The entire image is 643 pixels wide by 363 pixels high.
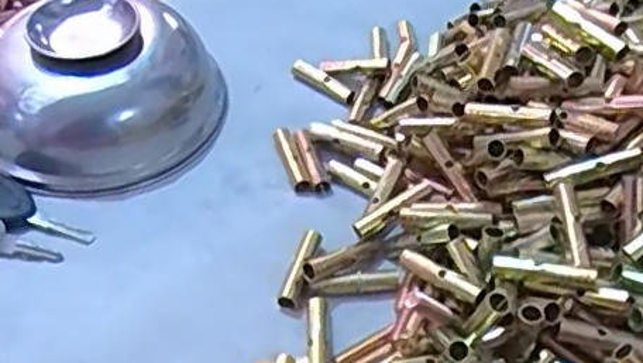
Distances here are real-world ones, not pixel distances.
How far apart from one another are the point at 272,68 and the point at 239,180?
3.77 inches

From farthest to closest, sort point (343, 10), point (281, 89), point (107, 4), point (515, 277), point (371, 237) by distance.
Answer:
point (343, 10), point (281, 89), point (107, 4), point (371, 237), point (515, 277)

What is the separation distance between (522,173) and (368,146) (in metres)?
0.094

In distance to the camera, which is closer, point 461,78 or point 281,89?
point 461,78

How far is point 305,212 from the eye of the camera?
411mm

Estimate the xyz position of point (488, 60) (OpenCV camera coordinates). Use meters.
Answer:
(0.084, -0.061, 0.400)

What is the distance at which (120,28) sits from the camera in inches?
16.81

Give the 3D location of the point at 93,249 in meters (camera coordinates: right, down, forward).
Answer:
(-0.113, 0.034, 0.391)

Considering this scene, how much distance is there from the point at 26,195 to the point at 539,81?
0.264 m

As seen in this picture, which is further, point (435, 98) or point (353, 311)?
point (435, 98)

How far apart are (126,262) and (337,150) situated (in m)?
0.129

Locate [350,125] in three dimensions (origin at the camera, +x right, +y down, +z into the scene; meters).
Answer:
(0.016, -0.031, 0.445)

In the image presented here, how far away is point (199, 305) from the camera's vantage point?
1.214ft

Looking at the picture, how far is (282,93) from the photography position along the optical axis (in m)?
0.479

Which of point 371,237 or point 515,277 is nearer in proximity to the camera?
point 515,277

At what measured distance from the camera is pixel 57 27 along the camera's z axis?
0.425 meters

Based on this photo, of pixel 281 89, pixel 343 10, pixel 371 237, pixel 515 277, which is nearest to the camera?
pixel 515 277

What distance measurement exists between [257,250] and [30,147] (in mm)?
138

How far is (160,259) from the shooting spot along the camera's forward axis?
38.7 cm

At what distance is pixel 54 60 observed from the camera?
0.413m

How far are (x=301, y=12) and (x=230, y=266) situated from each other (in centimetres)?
20.9

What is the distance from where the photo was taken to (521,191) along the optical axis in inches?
15.00

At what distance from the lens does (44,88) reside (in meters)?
0.424
